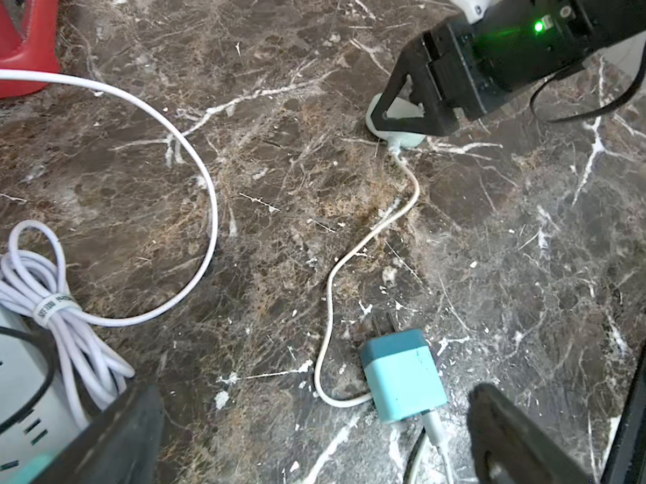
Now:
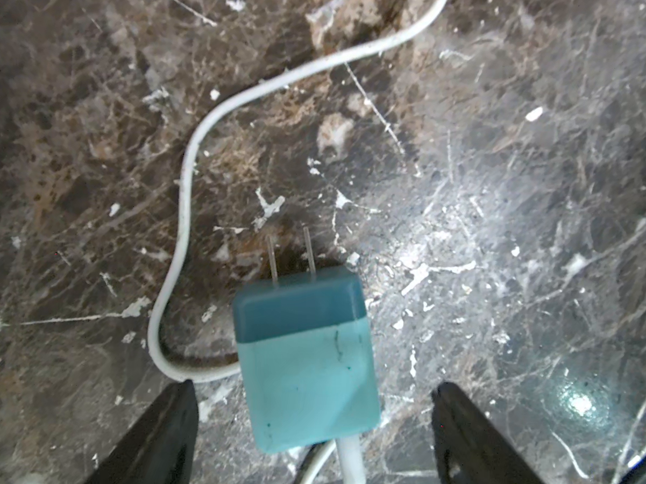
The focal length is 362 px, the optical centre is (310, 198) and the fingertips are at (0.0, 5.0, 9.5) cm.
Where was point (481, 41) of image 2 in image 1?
[442, 235]
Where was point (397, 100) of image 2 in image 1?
[413, 260]
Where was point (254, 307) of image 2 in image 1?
[377, 342]
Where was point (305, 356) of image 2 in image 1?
[406, 363]
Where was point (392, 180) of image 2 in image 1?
[419, 295]
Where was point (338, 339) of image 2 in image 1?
[419, 355]
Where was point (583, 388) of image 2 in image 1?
[550, 413]
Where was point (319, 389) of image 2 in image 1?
[415, 378]
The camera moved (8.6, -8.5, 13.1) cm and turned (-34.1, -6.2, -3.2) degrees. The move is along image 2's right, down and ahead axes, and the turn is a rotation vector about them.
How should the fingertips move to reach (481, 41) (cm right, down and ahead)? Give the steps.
Same point in image 1: (442, 235)
Lens distortion: small
With the camera's turn undone = (442, 235) rotated by (34.1, 6.2, 3.2) degrees = (514, 10)
Parallax in x = 514 - 481 = 33 px
Pixels from centre = 514 - 310 = 204 px
Depth = (focal length * move right - pixels from centre * move ahead) / parallax = (362 * 8.6 - 204 * 13.1) / 33 = (3113.2 - 2672.4) / 33 = 440.8 / 33 = 13.4 cm
Right of the camera: about 6.3 cm
Down from the camera: about -5.4 cm
Offset = (right, down, depth) - fingertips = (6.3, -5.4, 13.4) - (0.0, 5.0, 9.5) = (6.3, -10.4, 3.9) cm
Would closing now pinch that exact spot? no
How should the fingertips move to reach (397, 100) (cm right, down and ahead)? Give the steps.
Same point in image 1: (413, 260)
Lens distortion: small
With the camera's turn undone = (413, 260) rotated by (34.1, 6.2, 3.2) degrees = (471, 40)
Parallax in x = 471 - 397 = 74 px
Pixels from centre = 471 - 310 = 161 px
Depth = (focal length * move right - pixels from centre * move ahead) / parallax = (362 * 8.6 - 161 * 13.1) / 74 = (3113.2 - 2109.1) / 74 = 1004.1 / 74 = 13.6 cm
Right of the camera: about 3.2 cm
Down from the camera: about -3.4 cm
Offset = (right, down, depth) - fingertips = (3.2, -3.4, 13.6) - (0.0, 5.0, 9.5) = (3.2, -8.4, 4.1) cm
Would closing now pinch that exact spot? no
